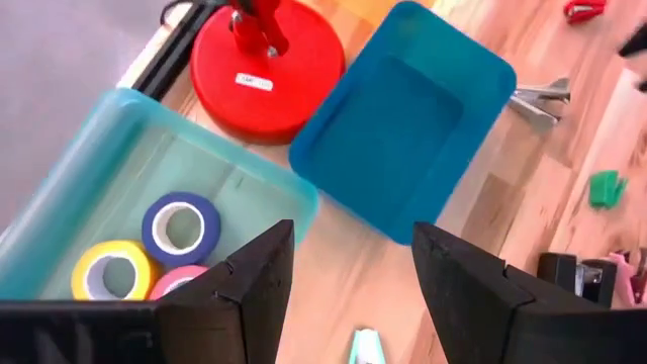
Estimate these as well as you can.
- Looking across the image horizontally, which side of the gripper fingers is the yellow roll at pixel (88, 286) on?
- Left.
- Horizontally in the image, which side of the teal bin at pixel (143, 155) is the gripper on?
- Right.
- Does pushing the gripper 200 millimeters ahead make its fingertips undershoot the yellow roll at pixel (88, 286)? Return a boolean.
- False
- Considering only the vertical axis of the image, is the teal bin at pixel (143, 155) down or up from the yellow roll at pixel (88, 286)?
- Up.
